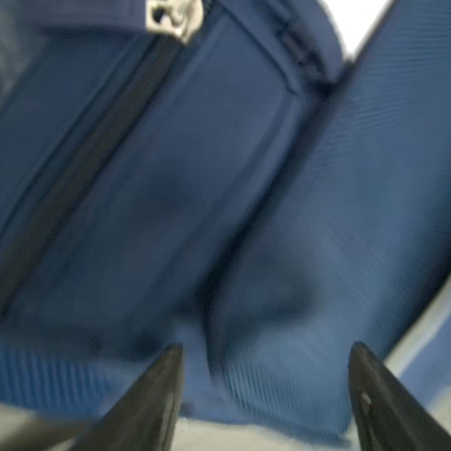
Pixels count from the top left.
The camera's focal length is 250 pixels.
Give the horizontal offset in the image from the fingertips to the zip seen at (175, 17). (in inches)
0.9 inches to the left
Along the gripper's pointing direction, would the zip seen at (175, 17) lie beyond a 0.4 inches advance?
yes
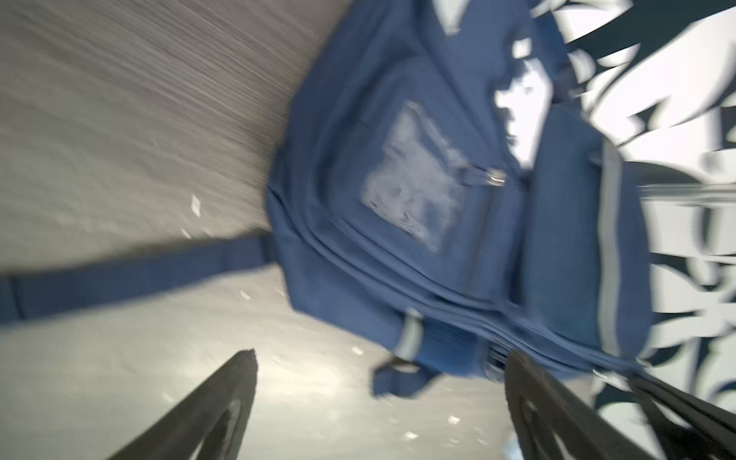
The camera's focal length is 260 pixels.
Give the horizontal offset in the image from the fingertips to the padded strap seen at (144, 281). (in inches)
5.5 inches to the left
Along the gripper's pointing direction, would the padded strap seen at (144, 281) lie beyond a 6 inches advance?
no
